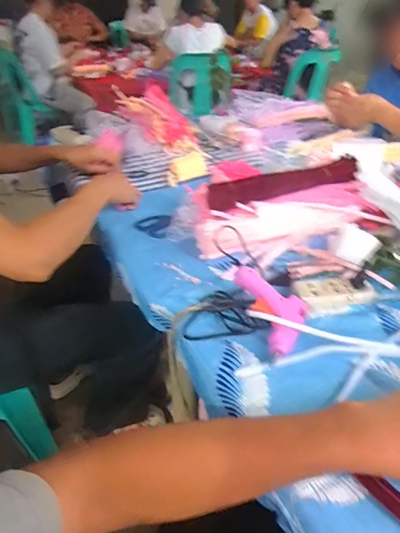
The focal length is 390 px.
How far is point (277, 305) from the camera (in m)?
0.469
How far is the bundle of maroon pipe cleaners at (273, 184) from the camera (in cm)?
71.4
